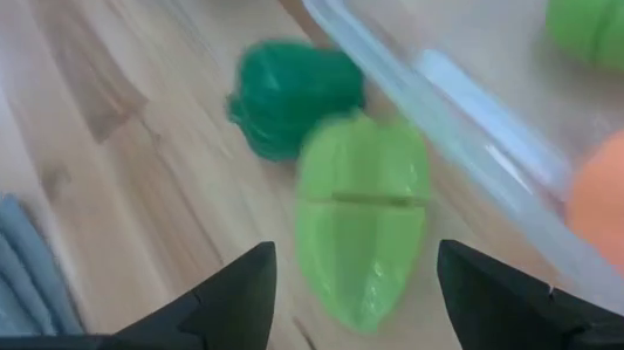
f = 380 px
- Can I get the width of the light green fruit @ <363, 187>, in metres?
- Roughly 0.046 metres.
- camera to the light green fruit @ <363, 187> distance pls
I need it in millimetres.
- Somewhere near 135 millimetres.
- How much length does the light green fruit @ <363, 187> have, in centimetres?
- Approximately 7.5 centimetres.
